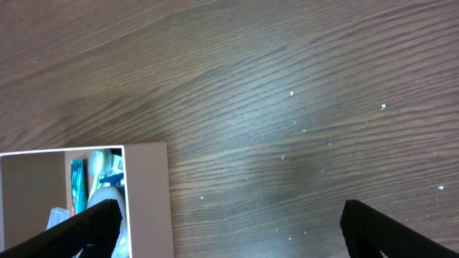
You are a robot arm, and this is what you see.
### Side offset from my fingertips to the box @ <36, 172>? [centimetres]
28.4 centimetres to the left

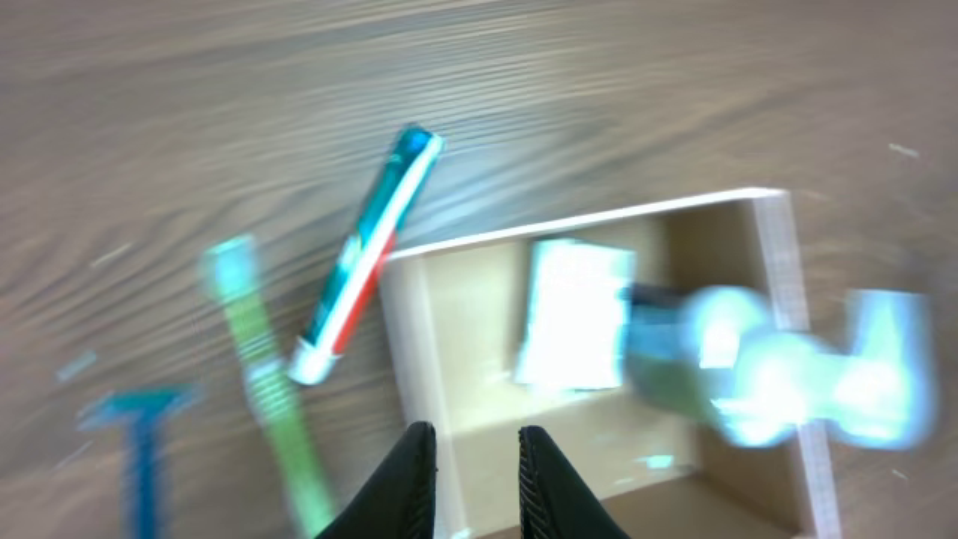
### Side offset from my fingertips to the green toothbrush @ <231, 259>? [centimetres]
14.5 centimetres to the left

